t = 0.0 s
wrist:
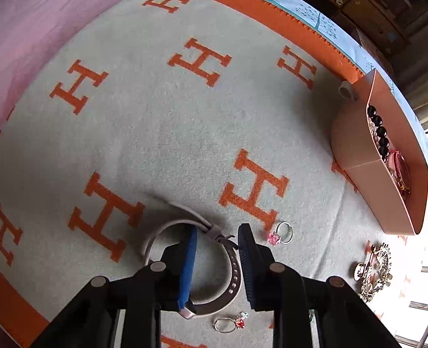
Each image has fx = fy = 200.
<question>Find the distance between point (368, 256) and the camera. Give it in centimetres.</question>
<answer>Approximately 15.5 cm</answer>
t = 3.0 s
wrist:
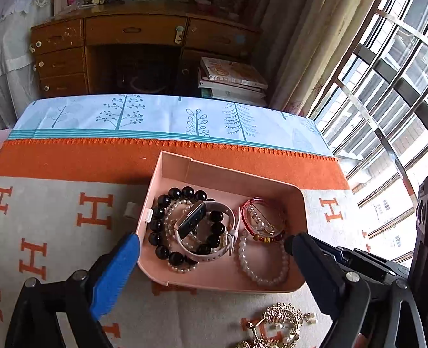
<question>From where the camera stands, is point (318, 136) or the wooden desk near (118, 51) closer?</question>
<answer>Point (318, 136)</answer>
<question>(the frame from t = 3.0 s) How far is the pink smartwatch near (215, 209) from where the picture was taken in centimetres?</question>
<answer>Approximately 21.3 cm</answer>
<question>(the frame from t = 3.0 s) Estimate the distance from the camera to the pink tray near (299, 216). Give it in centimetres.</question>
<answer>Approximately 21.7 cm</answer>
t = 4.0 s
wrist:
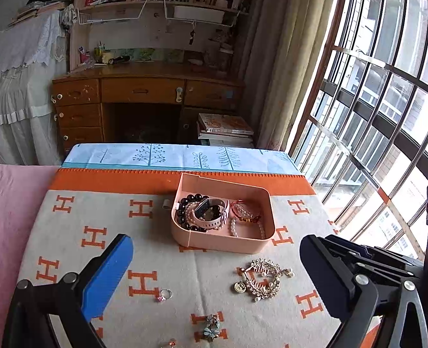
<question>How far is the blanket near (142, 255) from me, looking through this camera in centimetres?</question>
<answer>Approximately 28.2 cm</answer>
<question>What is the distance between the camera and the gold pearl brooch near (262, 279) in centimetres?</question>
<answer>Approximately 28.3 cm</answer>
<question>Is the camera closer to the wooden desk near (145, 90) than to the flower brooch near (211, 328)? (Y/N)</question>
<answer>N</answer>
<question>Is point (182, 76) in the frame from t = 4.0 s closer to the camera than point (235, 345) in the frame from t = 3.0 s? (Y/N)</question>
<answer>N</answer>
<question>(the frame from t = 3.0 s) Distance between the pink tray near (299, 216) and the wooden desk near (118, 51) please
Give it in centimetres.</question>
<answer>Approximately 123.9 cm</answer>
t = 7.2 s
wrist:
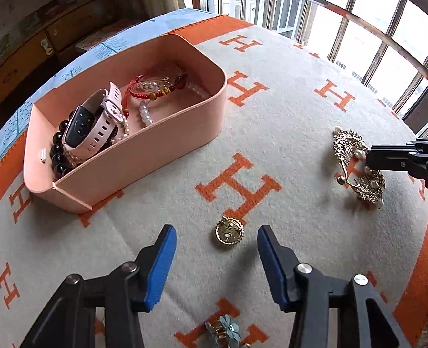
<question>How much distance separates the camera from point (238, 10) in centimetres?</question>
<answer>Approximately 60.2 cm</answer>
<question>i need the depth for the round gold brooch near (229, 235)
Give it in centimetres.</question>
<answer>Approximately 12.6 cm</answer>
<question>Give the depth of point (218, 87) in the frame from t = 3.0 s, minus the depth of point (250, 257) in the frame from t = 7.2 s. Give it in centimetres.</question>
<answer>55.9 cm</answer>
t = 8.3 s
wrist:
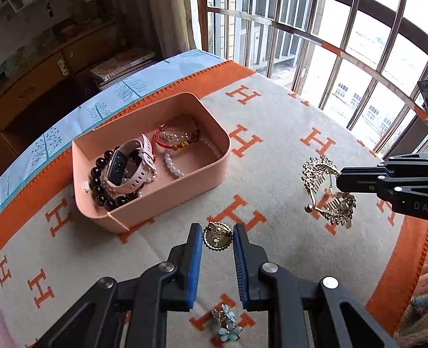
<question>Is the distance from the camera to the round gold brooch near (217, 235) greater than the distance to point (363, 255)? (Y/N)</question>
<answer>N</answer>
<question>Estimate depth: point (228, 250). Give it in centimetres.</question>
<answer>Approximately 18.6 cm</answer>
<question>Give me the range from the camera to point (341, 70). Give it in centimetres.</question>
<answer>Approximately 43.2 cm</answer>
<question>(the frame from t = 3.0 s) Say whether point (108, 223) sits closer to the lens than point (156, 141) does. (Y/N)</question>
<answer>Y</answer>
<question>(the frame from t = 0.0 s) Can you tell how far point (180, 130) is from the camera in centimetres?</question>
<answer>Approximately 13.7 cm</answer>
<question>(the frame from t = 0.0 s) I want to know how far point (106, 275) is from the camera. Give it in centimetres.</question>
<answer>Approximately 10.7 cm</answer>
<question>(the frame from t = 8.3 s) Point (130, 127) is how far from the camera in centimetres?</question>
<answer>Approximately 24.7 cm</answer>
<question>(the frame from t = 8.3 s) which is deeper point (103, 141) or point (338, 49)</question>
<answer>Point (338, 49)</answer>
